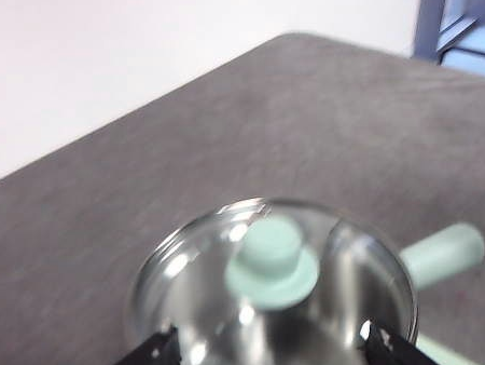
Looking at this photo, what's the depth of the lid at (271, 259) (inches)? No need to be exact. Tell me briefly.
About 10 inches.
